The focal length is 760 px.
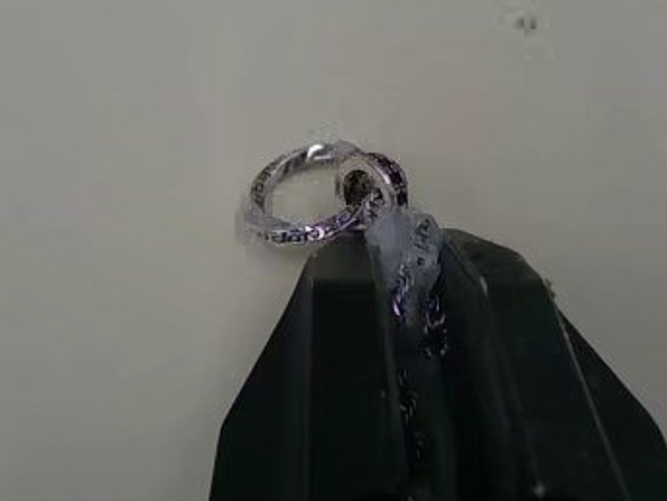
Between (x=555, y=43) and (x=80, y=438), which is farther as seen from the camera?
(x=555, y=43)

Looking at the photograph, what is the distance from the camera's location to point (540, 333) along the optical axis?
7.1 centimetres

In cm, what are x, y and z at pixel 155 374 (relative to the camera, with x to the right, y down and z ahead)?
(-2.3, 1.6, 10.0)

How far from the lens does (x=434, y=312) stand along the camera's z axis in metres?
0.09

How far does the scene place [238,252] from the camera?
109 mm

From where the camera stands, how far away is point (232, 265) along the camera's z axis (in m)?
0.11

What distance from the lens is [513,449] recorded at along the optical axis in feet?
0.20

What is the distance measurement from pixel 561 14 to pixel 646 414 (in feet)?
0.27

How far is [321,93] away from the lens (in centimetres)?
12.3

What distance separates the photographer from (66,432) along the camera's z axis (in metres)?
0.10

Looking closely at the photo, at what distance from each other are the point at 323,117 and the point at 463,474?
0.06 meters

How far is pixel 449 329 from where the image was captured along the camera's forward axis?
0.265ft

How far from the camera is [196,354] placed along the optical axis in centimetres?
10.1

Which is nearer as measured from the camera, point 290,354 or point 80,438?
point 290,354

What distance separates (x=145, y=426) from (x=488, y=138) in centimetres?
6.4

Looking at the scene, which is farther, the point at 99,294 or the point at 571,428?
the point at 99,294

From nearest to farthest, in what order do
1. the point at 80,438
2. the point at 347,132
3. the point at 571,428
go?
the point at 571,428
the point at 80,438
the point at 347,132

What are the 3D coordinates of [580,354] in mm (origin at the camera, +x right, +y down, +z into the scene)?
(23, 10, 72)

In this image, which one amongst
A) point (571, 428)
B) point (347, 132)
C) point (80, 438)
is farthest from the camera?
point (347, 132)

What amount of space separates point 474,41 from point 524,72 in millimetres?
11

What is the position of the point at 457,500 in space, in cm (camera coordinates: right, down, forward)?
(1.2, 2.4, 7.6)

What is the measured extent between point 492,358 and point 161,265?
0.182 ft
